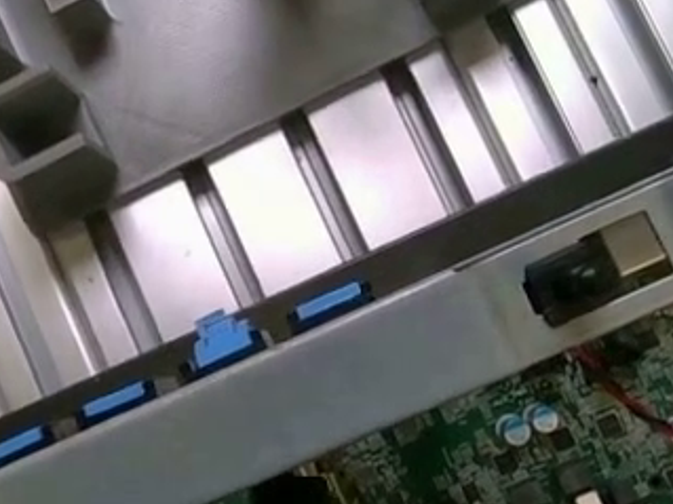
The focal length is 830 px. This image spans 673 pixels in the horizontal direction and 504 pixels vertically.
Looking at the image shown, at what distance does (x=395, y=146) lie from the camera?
298mm

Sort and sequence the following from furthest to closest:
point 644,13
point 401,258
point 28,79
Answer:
1. point 644,13
2. point 401,258
3. point 28,79

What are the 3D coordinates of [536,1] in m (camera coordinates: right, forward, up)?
(0.069, 0.304, 0.087)

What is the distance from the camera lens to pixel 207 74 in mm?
294

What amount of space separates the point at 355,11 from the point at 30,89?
0.380 feet

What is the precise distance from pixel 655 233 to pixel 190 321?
19.4cm

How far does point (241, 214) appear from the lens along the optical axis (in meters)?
0.295

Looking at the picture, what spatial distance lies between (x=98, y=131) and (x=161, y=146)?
23 millimetres

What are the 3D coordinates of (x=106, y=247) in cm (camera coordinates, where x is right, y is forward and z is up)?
(-8.3, 29.4, 0.2)

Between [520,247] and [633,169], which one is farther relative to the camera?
[633,169]

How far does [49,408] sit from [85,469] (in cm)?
17.3

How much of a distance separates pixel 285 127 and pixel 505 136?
0.249 feet

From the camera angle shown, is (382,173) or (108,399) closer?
(108,399)

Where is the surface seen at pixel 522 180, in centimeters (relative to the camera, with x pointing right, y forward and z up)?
(6.2, 29.6, 2.4)

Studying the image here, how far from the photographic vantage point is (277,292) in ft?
0.955

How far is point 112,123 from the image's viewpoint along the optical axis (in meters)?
0.292

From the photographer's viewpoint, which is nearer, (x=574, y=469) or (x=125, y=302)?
(x=574, y=469)

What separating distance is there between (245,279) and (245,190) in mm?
32

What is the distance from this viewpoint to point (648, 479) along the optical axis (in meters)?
0.267

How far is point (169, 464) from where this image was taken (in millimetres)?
117

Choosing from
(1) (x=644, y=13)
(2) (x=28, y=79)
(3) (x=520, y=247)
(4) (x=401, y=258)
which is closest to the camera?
(3) (x=520, y=247)

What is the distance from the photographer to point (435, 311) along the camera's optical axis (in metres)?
0.120

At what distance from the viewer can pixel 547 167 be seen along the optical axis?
29.8 cm
